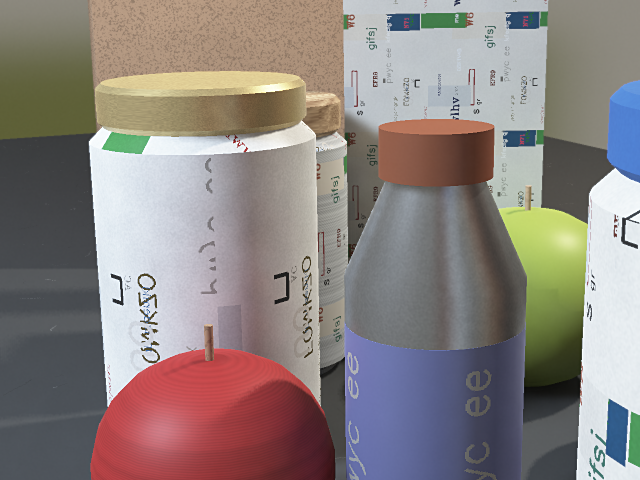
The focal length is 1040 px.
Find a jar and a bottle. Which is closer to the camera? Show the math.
Jar: pixel (206, 220), depth ~ 33.3 cm
Bottle: pixel (435, 315), depth ~ 25.8 cm
Depths: 25.8 < 33.3
Closer to the camera: bottle
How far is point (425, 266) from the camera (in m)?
0.259
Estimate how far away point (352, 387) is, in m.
0.279
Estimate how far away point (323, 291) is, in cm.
44.2
